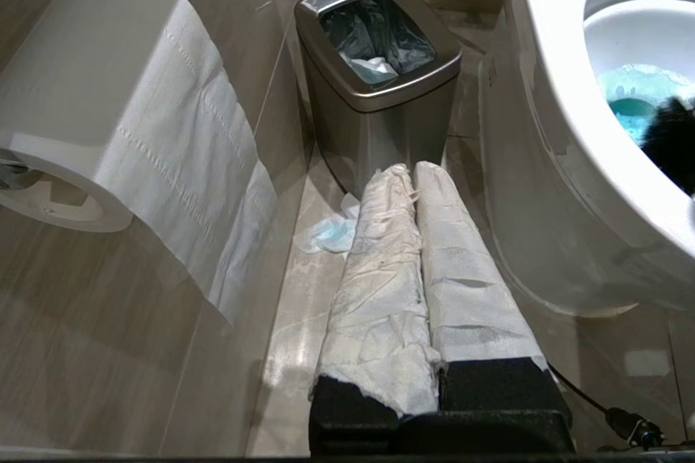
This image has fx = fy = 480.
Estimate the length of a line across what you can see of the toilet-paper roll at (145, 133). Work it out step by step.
True size ≈ 11.0 cm
Edges: (96, 231), (202, 23)
Size in the image = √((202 - 96)² + (231 - 23)²) = 233 px
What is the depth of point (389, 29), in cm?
75.6
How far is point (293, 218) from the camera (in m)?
0.840
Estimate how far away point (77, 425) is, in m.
0.322
